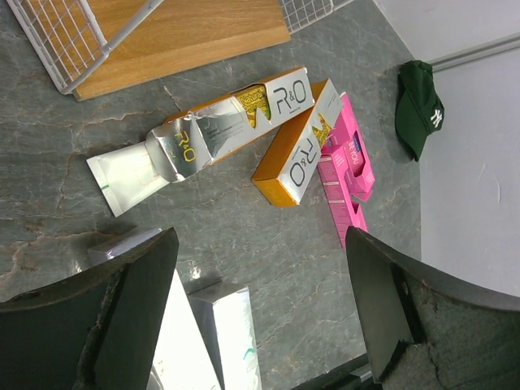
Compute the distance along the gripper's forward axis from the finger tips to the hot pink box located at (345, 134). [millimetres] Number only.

300

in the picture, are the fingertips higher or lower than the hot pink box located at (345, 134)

lower

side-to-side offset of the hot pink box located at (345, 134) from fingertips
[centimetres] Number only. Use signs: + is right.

+12.6

